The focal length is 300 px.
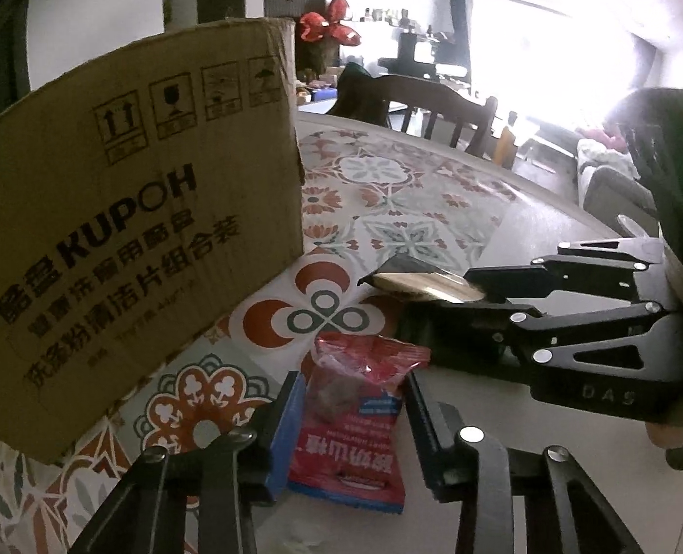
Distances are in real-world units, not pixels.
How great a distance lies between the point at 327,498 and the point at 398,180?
0.28 m

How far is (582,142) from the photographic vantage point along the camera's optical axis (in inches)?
81.18

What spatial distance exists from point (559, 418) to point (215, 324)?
8.01 inches

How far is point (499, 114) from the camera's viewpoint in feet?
7.01

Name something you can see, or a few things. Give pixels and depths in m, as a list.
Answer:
- red snack packet (349, 440): 0.096 m

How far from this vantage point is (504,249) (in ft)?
0.71

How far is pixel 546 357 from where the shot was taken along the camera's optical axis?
7.9 cm

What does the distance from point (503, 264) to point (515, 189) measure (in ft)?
0.53

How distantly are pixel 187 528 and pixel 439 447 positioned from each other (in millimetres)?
116

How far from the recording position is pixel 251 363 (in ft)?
0.48

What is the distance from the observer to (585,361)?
0.236 feet

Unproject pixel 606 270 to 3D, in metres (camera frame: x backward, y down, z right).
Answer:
(-0.106, -0.007, 0.132)

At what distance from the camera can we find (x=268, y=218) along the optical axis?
0.16 meters

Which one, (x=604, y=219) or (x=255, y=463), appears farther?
(x=604, y=219)

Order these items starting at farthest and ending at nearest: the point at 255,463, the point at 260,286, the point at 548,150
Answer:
the point at 548,150, the point at 260,286, the point at 255,463

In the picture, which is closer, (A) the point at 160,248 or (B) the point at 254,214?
(A) the point at 160,248

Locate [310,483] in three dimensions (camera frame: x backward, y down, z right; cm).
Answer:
(-8.8, 7.3, -1.2)

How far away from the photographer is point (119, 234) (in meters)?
0.09
